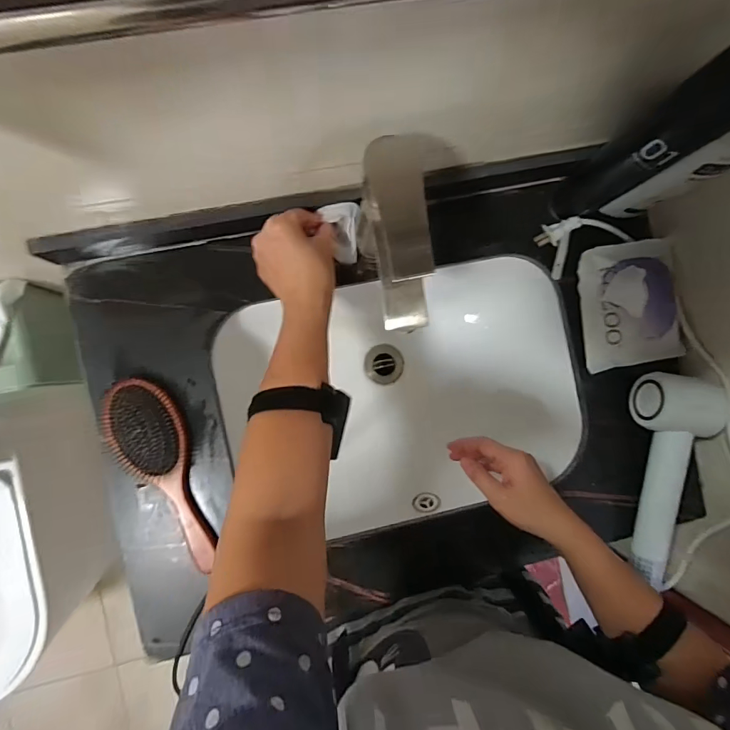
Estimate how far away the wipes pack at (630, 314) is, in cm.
49.8
